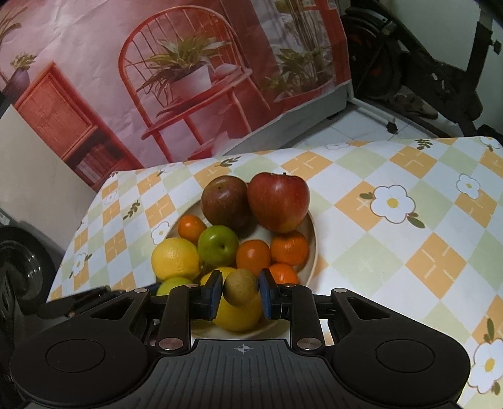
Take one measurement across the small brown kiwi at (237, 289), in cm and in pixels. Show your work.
Actual size ≈ 2.3 cm
Edge pixels: (226, 300), (253, 274)
Apparent size = sqrt((253 - 226)^2 + (300 - 274)^2) = 37 px
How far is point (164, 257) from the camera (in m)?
0.243
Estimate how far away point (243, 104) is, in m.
0.811
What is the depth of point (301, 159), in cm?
32.9
